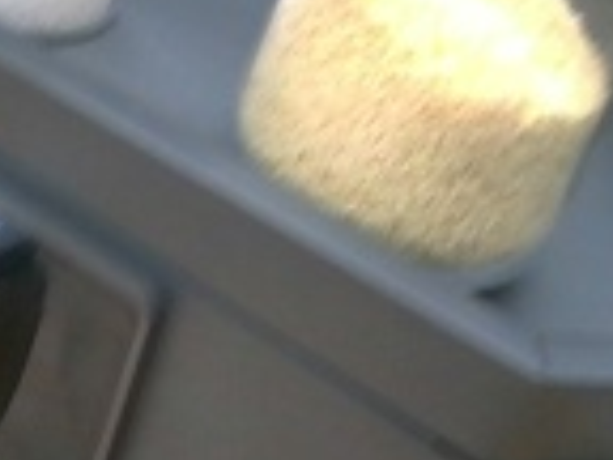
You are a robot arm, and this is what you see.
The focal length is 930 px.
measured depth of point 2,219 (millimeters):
134
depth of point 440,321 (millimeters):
113
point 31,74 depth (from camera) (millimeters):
126
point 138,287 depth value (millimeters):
130
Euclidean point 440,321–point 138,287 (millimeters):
43
